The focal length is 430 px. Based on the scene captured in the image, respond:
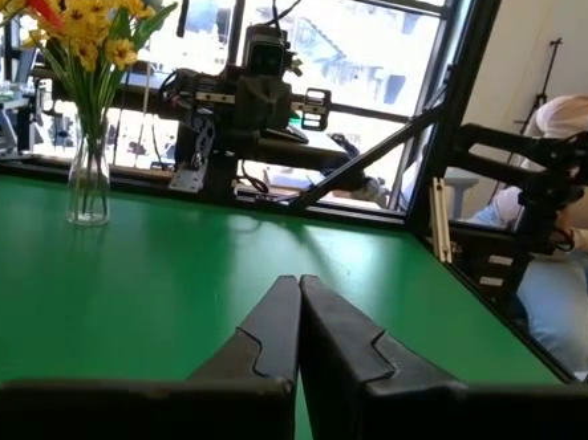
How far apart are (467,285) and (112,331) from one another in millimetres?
476

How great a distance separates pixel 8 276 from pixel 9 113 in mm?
1795

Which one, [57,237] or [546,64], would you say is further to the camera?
[546,64]

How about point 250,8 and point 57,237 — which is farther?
point 250,8

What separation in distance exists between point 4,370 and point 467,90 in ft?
2.370

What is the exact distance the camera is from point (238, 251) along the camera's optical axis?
57.4 centimetres

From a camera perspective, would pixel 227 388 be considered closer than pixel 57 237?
Yes

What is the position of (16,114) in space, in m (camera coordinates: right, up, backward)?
(-1.259, 0.479, -1.843)

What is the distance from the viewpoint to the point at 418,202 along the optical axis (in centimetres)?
78.3

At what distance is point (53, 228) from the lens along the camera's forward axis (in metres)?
0.519

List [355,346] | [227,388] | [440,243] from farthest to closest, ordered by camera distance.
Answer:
[440,243]
[355,346]
[227,388]

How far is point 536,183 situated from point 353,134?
2.934m

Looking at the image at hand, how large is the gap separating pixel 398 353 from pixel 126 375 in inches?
12.06

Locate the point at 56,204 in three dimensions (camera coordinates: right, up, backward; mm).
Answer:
(-342, 22, -591)

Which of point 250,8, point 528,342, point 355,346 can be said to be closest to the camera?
point 355,346

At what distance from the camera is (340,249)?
0.655 metres

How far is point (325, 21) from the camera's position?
3.354m

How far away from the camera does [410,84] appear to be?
3578mm

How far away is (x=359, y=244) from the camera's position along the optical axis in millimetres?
690

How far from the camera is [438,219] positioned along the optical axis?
73.8 cm

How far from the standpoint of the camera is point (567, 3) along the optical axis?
316.4 centimetres

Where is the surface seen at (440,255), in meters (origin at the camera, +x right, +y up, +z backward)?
(0.232, -0.057, -0.710)

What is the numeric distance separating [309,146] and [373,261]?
0.521 metres
